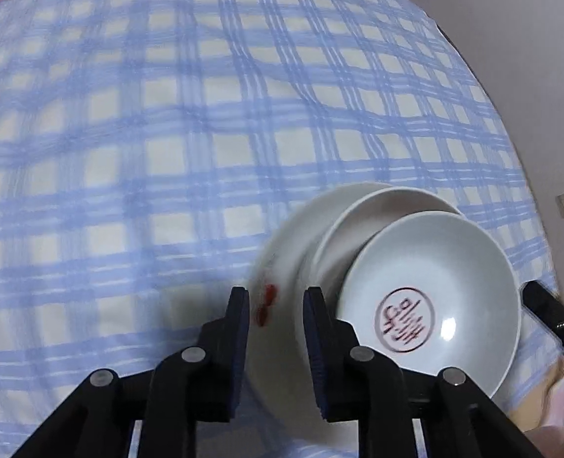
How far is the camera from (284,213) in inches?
8.61

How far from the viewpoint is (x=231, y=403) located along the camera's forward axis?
69 millimetres

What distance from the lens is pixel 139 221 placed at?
189 millimetres

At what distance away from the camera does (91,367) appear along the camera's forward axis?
0.505 feet

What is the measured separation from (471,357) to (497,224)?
0.695 ft

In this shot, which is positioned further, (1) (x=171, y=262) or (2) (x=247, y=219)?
(2) (x=247, y=219)

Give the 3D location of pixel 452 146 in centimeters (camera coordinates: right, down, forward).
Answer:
(19.1, -9.0, 29.4)

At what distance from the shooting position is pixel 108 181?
0.188 m

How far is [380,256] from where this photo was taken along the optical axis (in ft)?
0.515

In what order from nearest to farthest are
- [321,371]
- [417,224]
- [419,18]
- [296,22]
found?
[321,371] < [417,224] < [296,22] < [419,18]

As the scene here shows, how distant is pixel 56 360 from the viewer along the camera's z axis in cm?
14.7

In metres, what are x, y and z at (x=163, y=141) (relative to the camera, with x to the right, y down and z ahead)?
(-0.086, -0.063, 0.204)

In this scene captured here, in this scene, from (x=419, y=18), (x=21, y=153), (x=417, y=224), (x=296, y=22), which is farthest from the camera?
(x=419, y=18)

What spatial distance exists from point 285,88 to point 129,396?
0.244 m

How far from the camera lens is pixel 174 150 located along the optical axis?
0.205 m

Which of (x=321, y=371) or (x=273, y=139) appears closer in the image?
(x=321, y=371)

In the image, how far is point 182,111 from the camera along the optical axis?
0.211 m

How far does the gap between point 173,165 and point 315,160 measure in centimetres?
10.6

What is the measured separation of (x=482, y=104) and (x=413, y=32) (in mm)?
155

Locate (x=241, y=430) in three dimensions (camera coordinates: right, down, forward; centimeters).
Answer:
(-2.6, 13.7, 17.4)

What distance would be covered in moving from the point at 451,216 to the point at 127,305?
198 millimetres

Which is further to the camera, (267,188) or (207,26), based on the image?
(207,26)

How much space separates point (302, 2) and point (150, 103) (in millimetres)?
245
